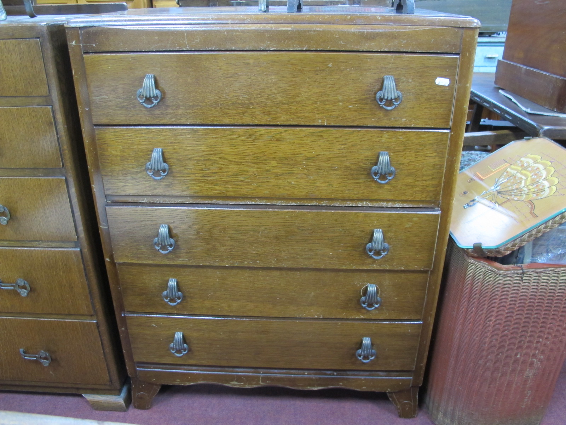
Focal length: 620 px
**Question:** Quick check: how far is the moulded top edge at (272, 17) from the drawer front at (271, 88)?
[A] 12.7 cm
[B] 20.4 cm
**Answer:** [A]

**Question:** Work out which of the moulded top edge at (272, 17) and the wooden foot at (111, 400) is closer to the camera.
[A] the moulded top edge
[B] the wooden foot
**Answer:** [A]

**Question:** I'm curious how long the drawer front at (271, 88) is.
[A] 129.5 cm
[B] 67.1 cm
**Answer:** [B]

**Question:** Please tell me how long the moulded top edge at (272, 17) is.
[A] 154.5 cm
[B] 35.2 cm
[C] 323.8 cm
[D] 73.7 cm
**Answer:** [D]

